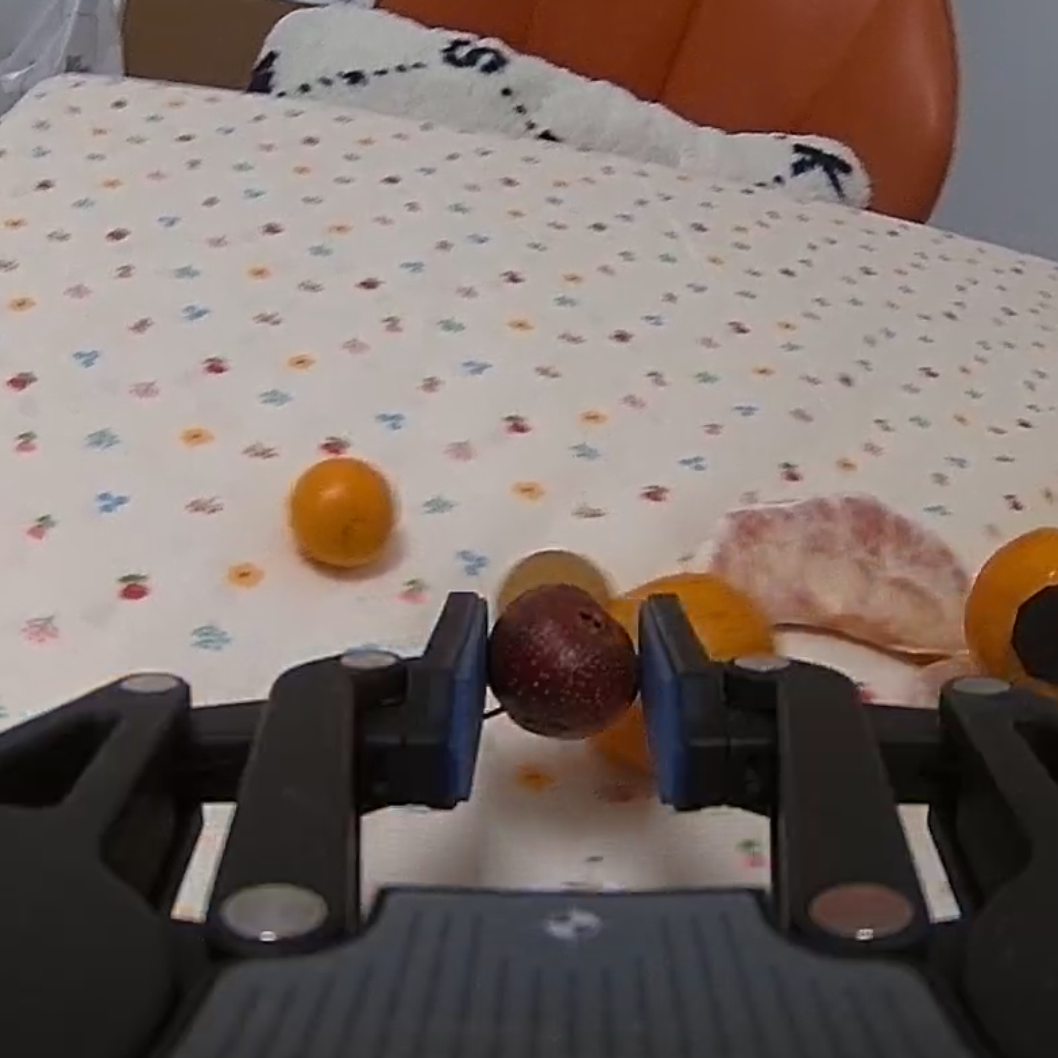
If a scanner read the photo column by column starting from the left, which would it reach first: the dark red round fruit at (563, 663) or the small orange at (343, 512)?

the small orange

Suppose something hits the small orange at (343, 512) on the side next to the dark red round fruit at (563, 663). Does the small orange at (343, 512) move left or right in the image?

left

